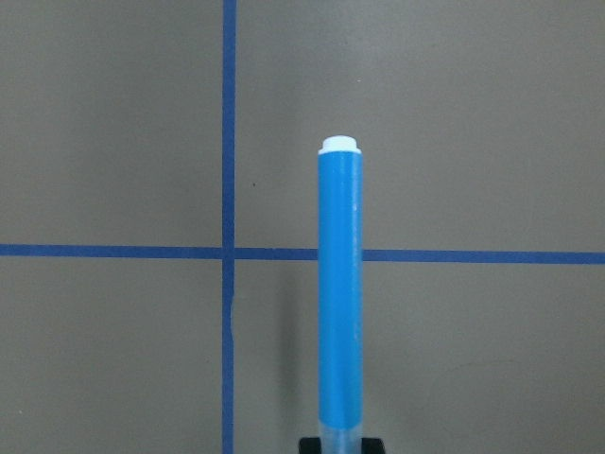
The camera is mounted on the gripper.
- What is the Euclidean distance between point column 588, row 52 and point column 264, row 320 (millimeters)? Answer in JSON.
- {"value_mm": 333}
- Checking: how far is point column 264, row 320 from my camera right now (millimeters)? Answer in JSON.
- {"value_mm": 369}
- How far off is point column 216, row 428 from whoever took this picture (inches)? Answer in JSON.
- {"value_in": 15.1}
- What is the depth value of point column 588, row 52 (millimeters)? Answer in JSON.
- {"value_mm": 334}
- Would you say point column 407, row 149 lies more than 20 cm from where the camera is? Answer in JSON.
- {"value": true}
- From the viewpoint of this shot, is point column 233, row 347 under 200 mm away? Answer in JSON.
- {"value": false}
